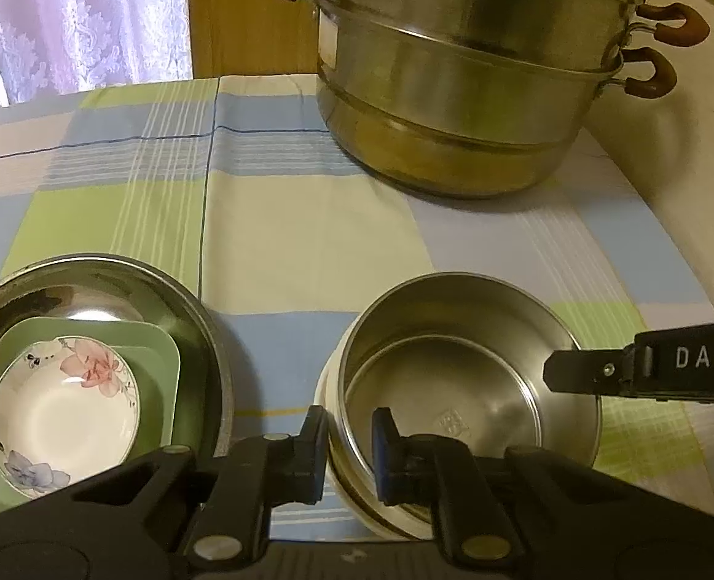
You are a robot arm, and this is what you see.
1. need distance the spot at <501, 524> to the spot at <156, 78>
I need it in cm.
156.5 centimetres.
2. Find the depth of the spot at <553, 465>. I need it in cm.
8.4 centimetres.
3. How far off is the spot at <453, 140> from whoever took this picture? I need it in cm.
33.0 centimetres.
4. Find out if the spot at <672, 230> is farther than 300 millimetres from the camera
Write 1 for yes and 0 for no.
1
